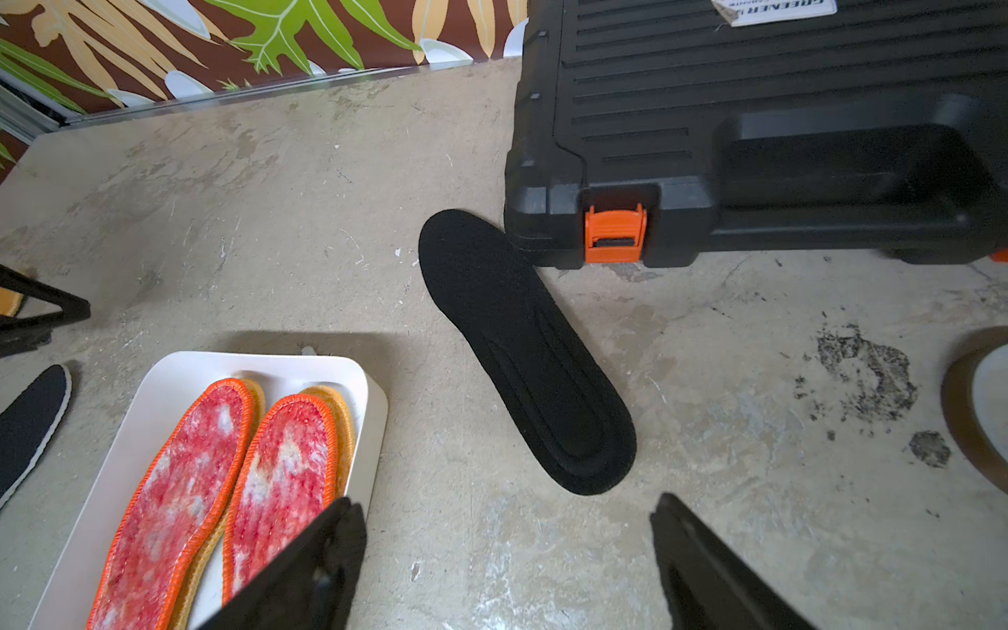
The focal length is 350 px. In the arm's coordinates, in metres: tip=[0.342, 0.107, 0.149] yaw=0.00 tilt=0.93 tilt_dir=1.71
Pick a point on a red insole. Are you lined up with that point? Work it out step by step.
Red insole: pixel (285, 489)
Spot straight below the gripper: (545, 507)
Error right in the picture ≈ -0.167 m
Error up in the picture ≈ 0.009 m
Picture right, in the arm's axes = (cos(yaw), sin(yaw)) = (cos(0.00), sin(0.00)) = (1.000, 0.000)
Picture up, in the arm's axes = (-sin(yaw), cos(yaw)) = (0.000, 1.000)
Move = error right · picture right + error up · picture up = -0.167 · (1.000, 0.000) + 0.009 · (0.000, 1.000) = (-0.167, 0.009) m
Goal = tip + move = (0.342, 0.107) + (-0.167, 0.009) = (0.175, 0.116) m
Distance to move = √((-0.167)² + 0.009²) = 0.167 m
Lined up (within 0.02 m)? 0.167 ≥ 0.02, so no
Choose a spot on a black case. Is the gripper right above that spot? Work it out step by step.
Black case: pixel (817, 132)
Spot straight below the gripper: (545, 507)
Error right in the picture ≈ 0.167 m
Error up in the picture ≈ 0.177 m
Picture right, in the arm's axes = (cos(yaw), sin(yaw)) = (cos(0.00), sin(0.00)) = (1.000, 0.000)
Picture up, in the arm's axes = (-sin(yaw), cos(yaw)) = (0.000, 1.000)
Move = error right · picture right + error up · picture up = 0.167 · (1.000, 0.000) + 0.177 · (0.000, 1.000) = (0.167, 0.177) m
Goal = tip + move = (0.342, 0.107) + (0.167, 0.177) = (0.509, 0.284) m
Distance to move = √(0.167² + 0.177²) = 0.243 m
Lined up (within 0.02 m)? 0.243 ≥ 0.02, so no
